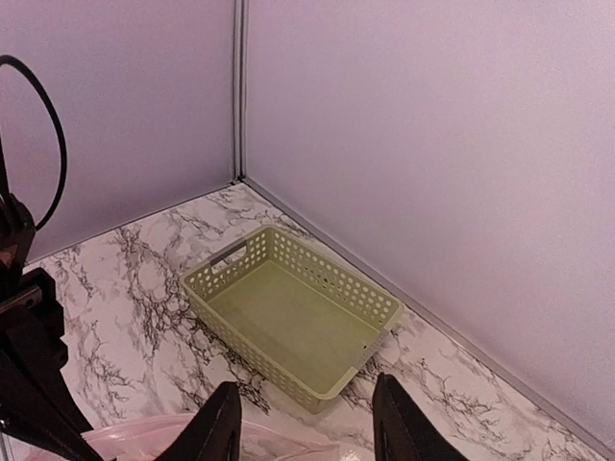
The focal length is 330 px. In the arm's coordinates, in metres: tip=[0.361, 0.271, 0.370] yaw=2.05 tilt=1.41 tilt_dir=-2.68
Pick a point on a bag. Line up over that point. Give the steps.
Bag: pixel (113, 444)
Spot straight below the gripper: below the image
Offset right in the image: about -0.080 m
Offset up in the image: about -0.014 m (measured in the arm's xy plane; from this camera angle, the point appears above the landing spot)
Image right, in the arm's axes = (cos(yaw), sin(yaw)) = (cos(2.05), sin(2.05)) = (-0.461, 0.887)
Image up, in the arm's axes = (-sin(yaw), cos(yaw)) = (-0.887, -0.461)
Move = offset right * image right + offset up * image up = -0.080 * (-0.461, 0.887) + (-0.014) * (-0.887, -0.461) = (0.049, -0.065) m
Goal = tip + move = (0.361, 0.271) + (0.049, -0.065) = (0.410, 0.206) m
Distance to move = sqrt(0.049^2 + (-0.065)^2) = 0.081 m
Lined up already (within 0.02 m)? 0.081 >= 0.02, so no
